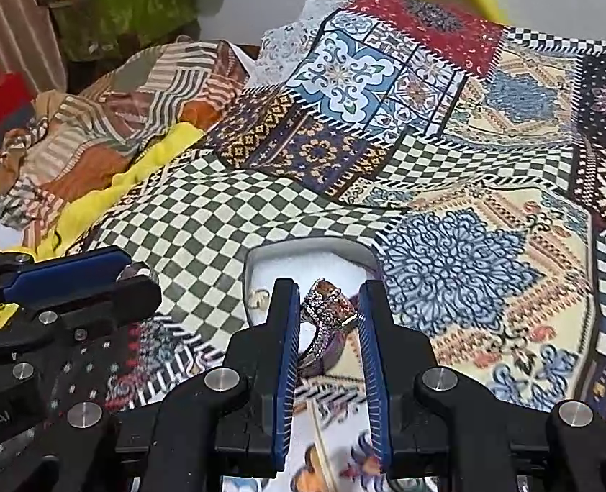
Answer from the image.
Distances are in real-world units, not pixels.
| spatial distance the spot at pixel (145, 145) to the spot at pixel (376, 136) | 56.2 centimeters. |
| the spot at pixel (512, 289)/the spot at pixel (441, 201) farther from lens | The spot at pixel (441, 201). |
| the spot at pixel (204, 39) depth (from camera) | 174.5 centimeters. |
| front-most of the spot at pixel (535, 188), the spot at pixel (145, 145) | The spot at pixel (535, 188). |
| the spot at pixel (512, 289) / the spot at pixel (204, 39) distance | 181.6 centimeters. |
